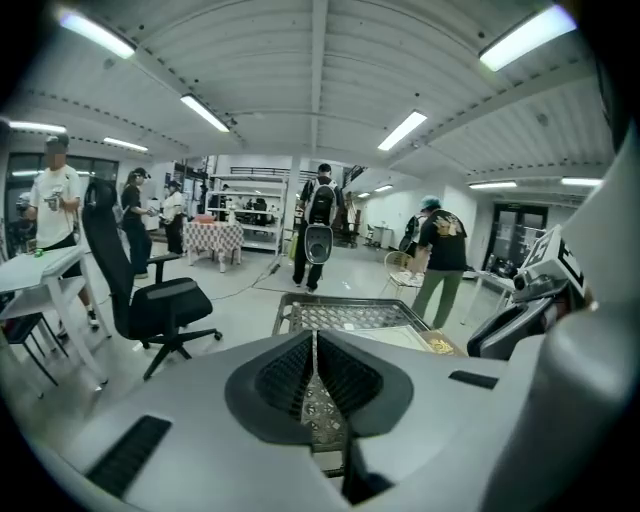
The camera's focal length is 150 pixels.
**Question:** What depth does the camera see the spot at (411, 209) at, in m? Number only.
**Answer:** 4.160

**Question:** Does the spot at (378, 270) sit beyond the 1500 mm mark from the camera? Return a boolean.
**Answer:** True

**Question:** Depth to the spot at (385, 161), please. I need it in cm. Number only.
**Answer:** 341.1

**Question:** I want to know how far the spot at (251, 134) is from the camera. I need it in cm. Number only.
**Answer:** 287.4

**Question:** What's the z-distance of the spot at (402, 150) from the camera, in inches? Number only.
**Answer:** 107.1

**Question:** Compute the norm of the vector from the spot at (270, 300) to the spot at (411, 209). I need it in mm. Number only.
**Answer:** 4707

